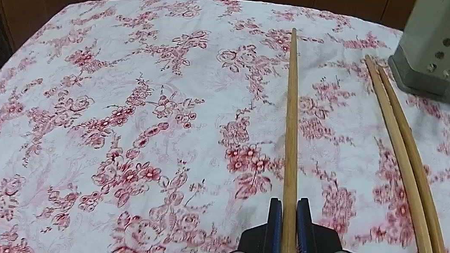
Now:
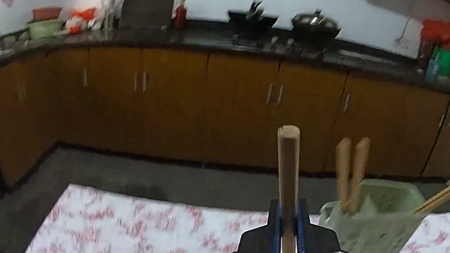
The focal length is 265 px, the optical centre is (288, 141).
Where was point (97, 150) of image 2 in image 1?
hidden
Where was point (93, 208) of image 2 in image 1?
[90, 14]
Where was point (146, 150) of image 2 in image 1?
hidden
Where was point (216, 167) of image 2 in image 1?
hidden
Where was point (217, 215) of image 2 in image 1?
[261, 5]
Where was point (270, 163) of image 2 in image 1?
hidden
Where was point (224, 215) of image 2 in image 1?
[271, 6]
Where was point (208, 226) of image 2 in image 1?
[247, 14]
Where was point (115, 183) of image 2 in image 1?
hidden
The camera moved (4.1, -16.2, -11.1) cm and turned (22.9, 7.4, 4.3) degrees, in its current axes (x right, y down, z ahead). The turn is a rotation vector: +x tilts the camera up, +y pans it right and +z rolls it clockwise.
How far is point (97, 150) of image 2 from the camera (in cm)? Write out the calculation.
In image 1: hidden, so can't triangulate
Depth by eye ~ 146.8 cm
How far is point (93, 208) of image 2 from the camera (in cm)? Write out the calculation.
In image 1: (90, 14)
Lens distortion: too large to triangulate
Depth by eye ~ 36.0 cm
